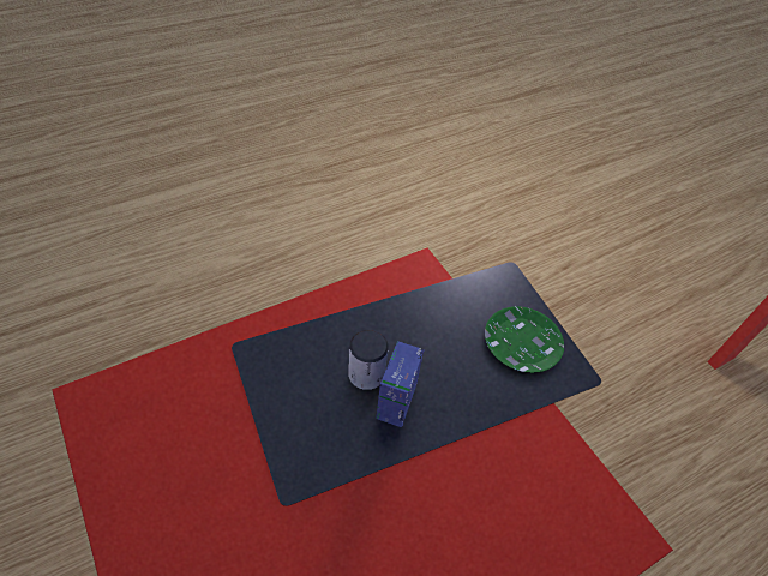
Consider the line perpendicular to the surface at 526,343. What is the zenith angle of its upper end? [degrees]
0°.
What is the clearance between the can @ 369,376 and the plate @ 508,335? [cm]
23cm.
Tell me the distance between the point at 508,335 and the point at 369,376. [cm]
34cm.
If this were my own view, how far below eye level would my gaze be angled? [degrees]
50°.
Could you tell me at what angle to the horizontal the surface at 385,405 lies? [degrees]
90°.
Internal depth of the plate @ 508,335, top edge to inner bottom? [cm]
1cm.
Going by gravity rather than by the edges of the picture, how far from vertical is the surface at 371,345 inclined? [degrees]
90°.
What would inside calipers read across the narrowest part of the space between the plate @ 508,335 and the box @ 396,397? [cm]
18cm.
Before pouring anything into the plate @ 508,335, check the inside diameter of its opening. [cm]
16cm.
